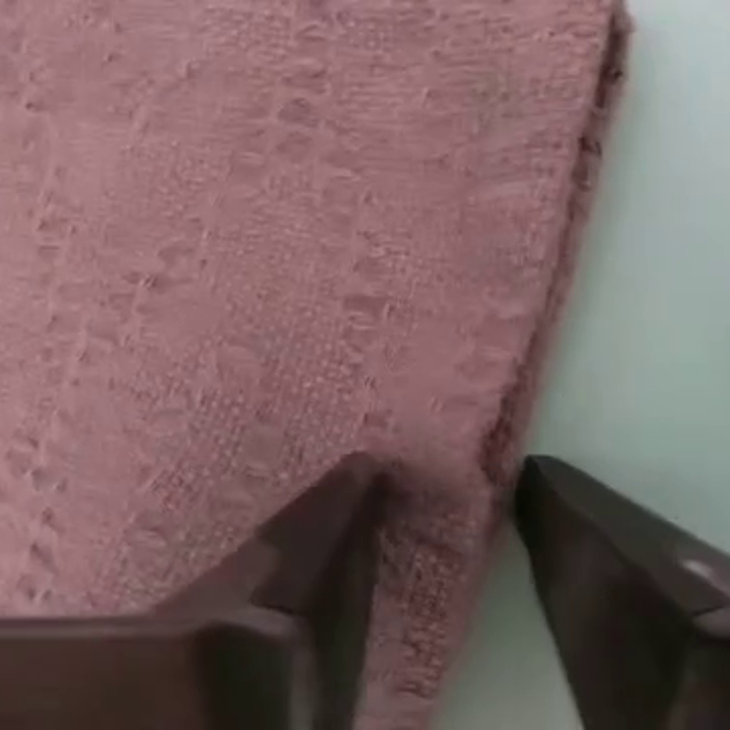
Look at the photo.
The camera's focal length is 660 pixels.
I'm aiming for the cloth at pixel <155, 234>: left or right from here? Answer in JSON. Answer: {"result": "left"}
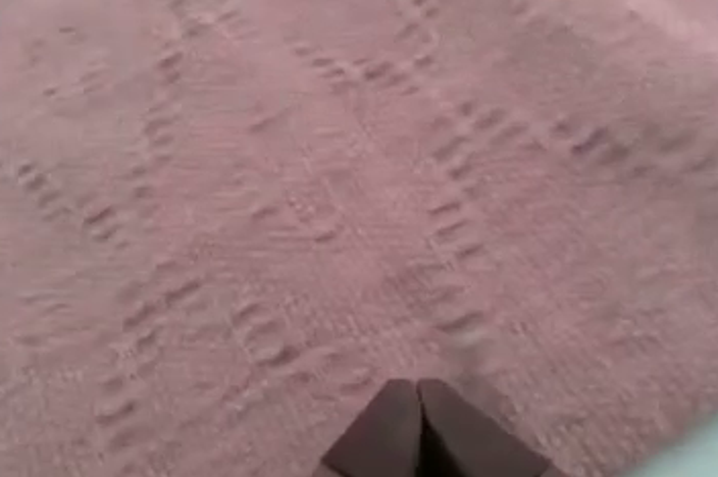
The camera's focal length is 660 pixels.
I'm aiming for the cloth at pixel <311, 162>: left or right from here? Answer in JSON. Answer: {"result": "left"}
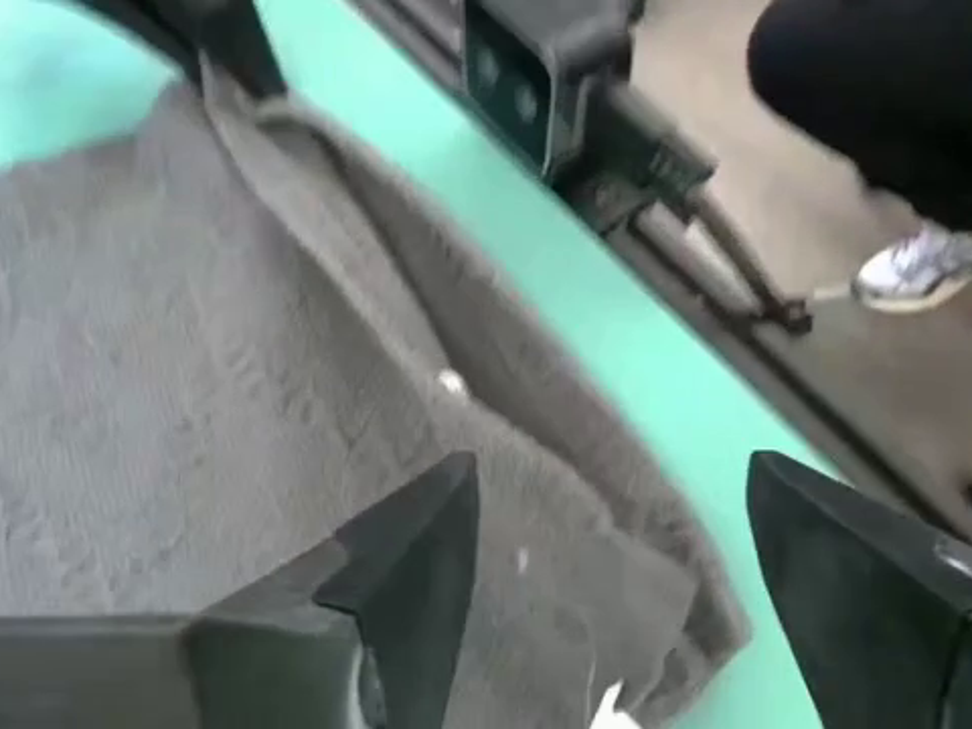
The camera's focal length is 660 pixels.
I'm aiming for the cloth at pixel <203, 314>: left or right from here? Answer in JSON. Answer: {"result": "left"}
